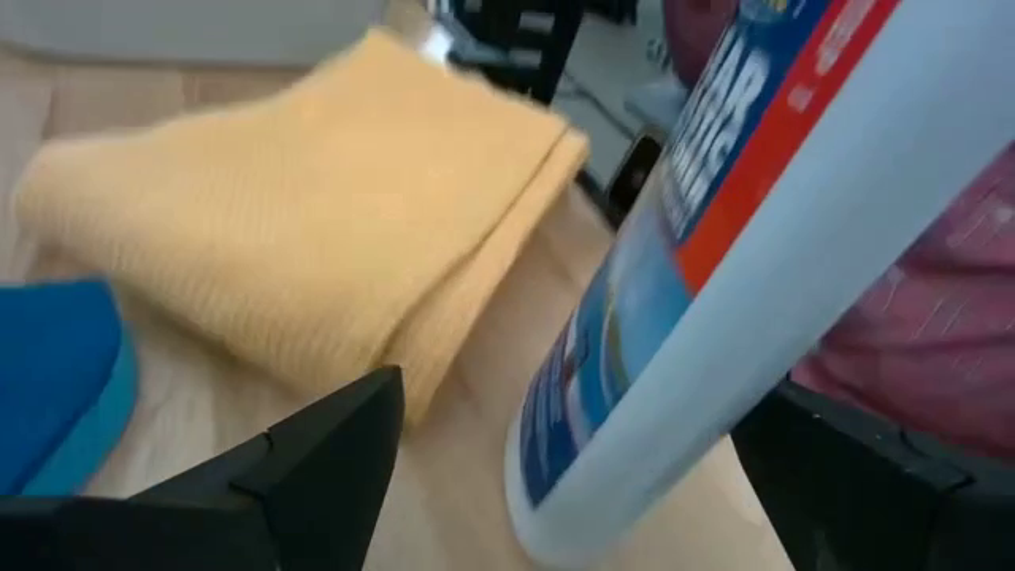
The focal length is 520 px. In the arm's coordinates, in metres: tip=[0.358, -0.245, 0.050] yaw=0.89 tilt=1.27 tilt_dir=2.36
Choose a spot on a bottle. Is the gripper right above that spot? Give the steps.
Bottle: pixel (746, 252)
Where the gripper would land: (559, 379)
Offset right in the image ≈ 0.007 m
Offset up in the image ≈ -0.018 m (as if seen from straight overhead; perspective puts the point's pixel above the landing spot)
Image right, in the arm's axes = (cos(yaw), sin(yaw)) = (cos(0.89), sin(0.89)) = (0.629, 0.777)
Image up, in the arm's axes = (-sin(yaw), cos(yaw)) = (-0.777, 0.629)
Move = offset right × image right + offset up × image up = 0.007 × (0.629, 0.777) + (-0.018) × (-0.777, 0.629) = (0.018, -0.006) m
Target = tip + move = (0.358, -0.245) + (0.018, -0.006) = (0.376, -0.251) m
Distance to move = √(0.018² + (-0.006)²) = 0.019 m
Lined up (within 0.02 m)? 0.019 < 0.02, so yes
